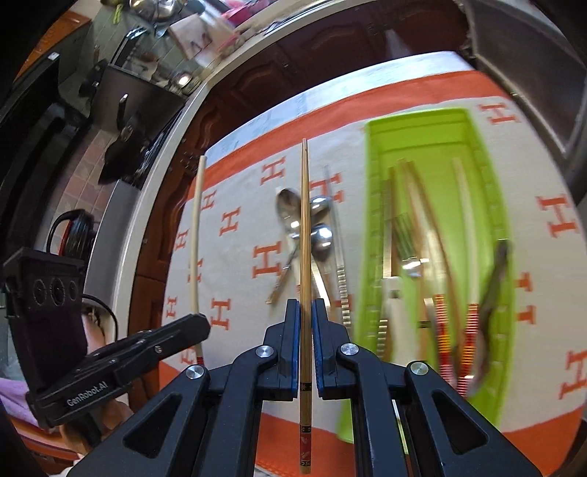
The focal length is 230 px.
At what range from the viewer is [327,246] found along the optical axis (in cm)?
24.0

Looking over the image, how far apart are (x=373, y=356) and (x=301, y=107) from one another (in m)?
0.441

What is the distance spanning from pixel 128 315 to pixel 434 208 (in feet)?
2.099

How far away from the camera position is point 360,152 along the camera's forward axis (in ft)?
0.850

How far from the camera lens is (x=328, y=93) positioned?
0.348 metres

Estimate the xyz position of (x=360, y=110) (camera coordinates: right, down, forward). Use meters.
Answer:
(0.086, -0.214, 0.283)

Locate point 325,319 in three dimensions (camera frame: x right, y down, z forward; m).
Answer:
(0.010, 0.031, 0.101)

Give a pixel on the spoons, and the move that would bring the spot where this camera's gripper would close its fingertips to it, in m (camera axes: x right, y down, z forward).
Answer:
(323, 235), offset (0.021, -0.055, 0.118)

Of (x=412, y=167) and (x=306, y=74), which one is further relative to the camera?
(x=306, y=74)

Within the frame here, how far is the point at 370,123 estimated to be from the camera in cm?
20.7

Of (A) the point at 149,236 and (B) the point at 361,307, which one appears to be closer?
(B) the point at 361,307

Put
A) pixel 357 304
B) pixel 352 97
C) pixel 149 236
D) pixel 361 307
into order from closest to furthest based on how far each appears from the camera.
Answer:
1. pixel 361 307
2. pixel 357 304
3. pixel 352 97
4. pixel 149 236

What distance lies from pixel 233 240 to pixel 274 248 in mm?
91

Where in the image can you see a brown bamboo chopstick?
[305,228]

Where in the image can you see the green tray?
(492, 206)

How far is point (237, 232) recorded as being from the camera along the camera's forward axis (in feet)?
1.111

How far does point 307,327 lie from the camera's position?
11.3 cm

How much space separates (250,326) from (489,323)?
0.258m

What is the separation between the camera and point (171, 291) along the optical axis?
412 millimetres

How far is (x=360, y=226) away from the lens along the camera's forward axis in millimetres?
229
